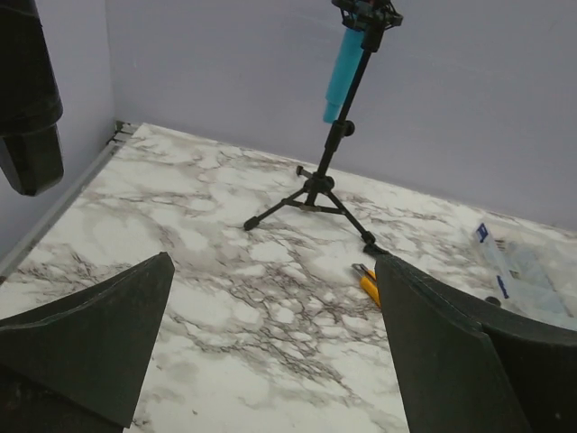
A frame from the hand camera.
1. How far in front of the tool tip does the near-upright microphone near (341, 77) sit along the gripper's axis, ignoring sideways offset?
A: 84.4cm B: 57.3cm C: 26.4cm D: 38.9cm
D
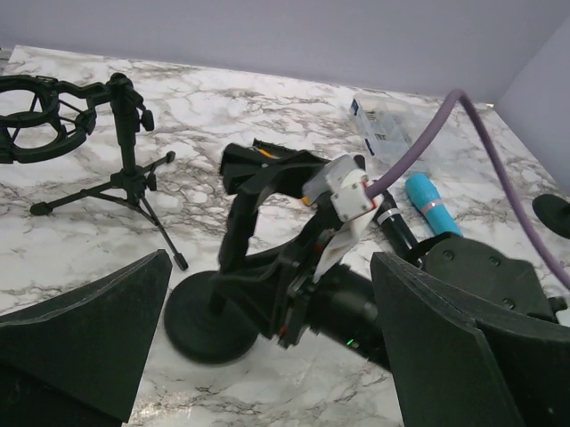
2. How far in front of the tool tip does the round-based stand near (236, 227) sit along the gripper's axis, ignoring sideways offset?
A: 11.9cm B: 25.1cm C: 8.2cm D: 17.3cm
C
